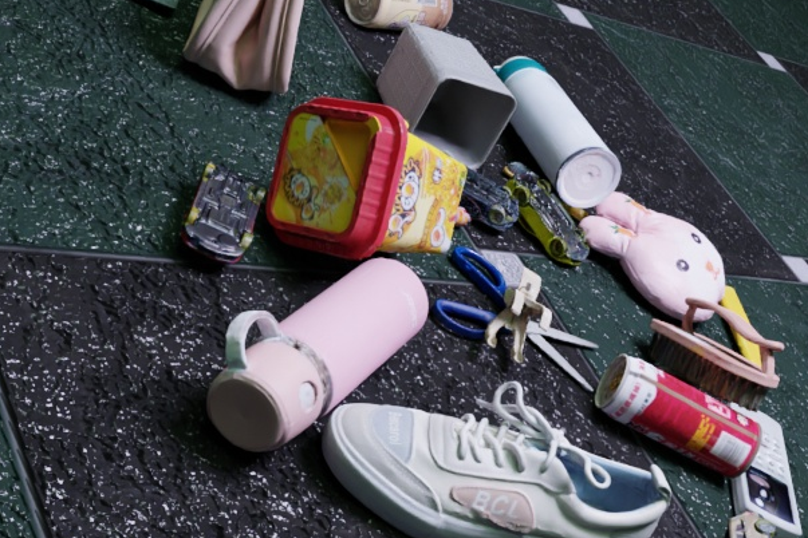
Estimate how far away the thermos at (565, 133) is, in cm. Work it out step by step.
Opposite edges: (498, 65), (604, 199)
True size across the line of sight ≈ 17.6 cm
Size in pixels = √((604 − 498)² + (199 − 65)²) = 171 px
Focal length ≈ 1230 px
Depth = focal length × true size ÷ size in pixels = 1230 × 17.6 ÷ 171 = 126.6 cm
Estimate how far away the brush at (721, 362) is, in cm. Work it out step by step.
Opposite edges: (653, 319), (776, 387)
True size across the line of sight ≈ 12.1 cm
Size in pixels = √((776 − 653)² + (387 − 319)²) = 141 px
Depth = focal length × true size ÷ size in pixels = 1230 × 12.1 ÷ 141 = 105.6 cm
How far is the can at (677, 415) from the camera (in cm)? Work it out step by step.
Opposite edges: (601, 377), (756, 455)
True size across the line of sight ≈ 14.2 cm
Size in pixels = √((756 − 601)² + (455 − 377)²) = 174 px
Depth = focal length × true size ÷ size in pixels = 1230 × 14.2 ÷ 174 = 100.4 cm
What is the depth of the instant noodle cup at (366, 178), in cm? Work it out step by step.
Opposite edges: (271, 178), (466, 178)
True size across the line of sight ≈ 15.0 cm
Size in pixels = 466 − 271 = 195 px
Depth = focal length × true size ÷ size in pixels = 1230 × 15.0 ÷ 195 = 94.6 cm
